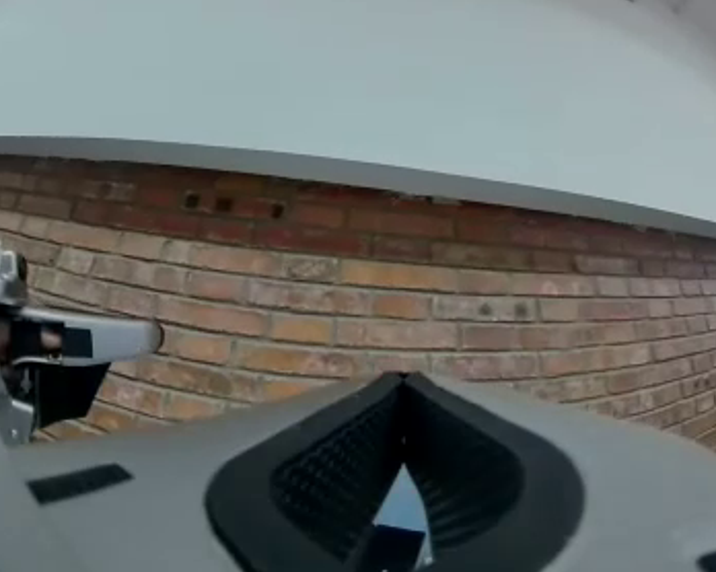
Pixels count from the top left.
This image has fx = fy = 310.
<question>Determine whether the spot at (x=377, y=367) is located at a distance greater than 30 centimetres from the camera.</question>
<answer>Yes.</answer>
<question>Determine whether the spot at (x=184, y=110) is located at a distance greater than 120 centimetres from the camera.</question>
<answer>No.</answer>
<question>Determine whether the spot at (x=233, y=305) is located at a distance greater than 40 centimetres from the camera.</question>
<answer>Yes.</answer>
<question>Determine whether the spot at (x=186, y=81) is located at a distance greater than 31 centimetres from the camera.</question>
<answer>Yes.</answer>
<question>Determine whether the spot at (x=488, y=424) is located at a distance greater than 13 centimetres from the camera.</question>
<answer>No.</answer>
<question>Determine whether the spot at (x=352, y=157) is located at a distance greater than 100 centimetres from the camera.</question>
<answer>No.</answer>
